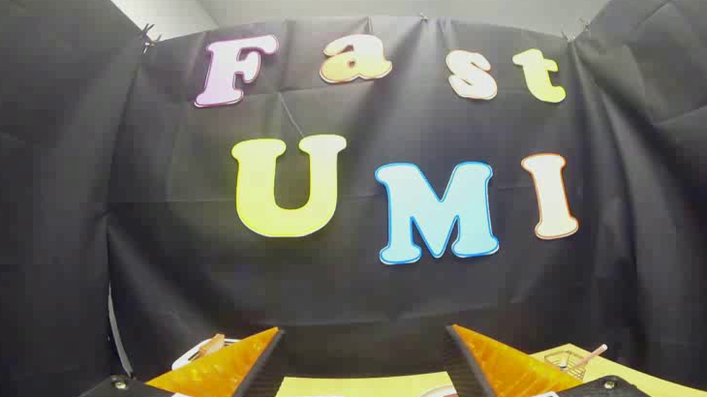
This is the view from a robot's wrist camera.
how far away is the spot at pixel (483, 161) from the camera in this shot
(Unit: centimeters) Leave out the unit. 83.2
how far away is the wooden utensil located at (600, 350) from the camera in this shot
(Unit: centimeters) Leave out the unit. 39.5
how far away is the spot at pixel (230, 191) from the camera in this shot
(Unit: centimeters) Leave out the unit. 80.0
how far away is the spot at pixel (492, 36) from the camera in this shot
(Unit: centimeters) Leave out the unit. 97.9
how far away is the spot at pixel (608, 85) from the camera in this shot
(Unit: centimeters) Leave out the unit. 82.9
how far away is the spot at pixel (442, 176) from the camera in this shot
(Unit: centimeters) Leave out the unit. 81.5
